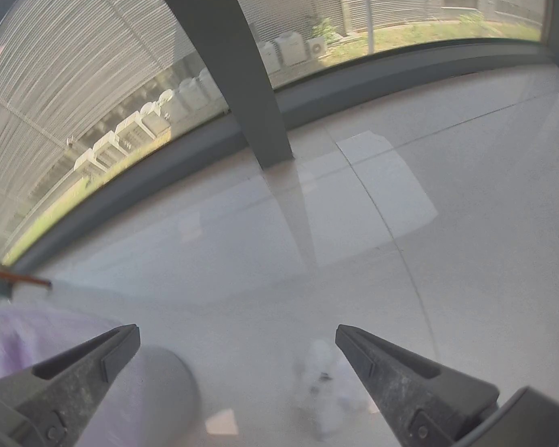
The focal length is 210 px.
1. Pixel (410,151) — depth (inches)? Just the number.
13.5
2. I want the one farther from the camera, pixel (412,293) or pixel (327,85).
pixel (327,85)
3. Estimate depth: pixel (339,172). In inches, please. Just the number.
14.0
4. Distance between pixel (125,59) and pixel (412,293) please
In inches, please. Just the number.
23.1
5. pixel (423,288) vs pixel (175,270), which is further away
pixel (175,270)
6. Estimate the distance between the camera and pixel (125,59). In inches, please. Just the number.
9.5
7. What distance is there between pixel (327,85) and pixel (410,151) (inches)? Just the number.
8.0
8. Straight-line distance, pixel (339,172) to pixel (175,270) (inches)? Just the number.
13.5
